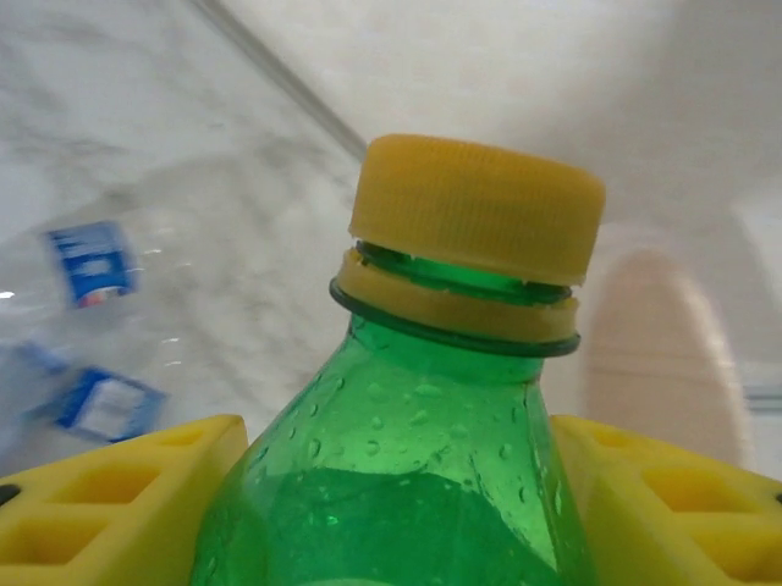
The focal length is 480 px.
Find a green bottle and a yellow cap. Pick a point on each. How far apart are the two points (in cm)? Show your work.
Green bottle: pixel (411, 470), depth ≈ 6.7 cm
Yellow cap: pixel (495, 210), depth ≈ 6.6 cm
Gap across the image ≈ 3.8 cm
Depth gap = 6.7 − 6.6 = 0.1 cm
Distance = √(gap across the image² + depth gap²) = √(3.8² + 0.1²) = 3.8 cm
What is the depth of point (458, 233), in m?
0.067
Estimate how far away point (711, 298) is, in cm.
59.9
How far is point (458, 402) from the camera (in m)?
0.071
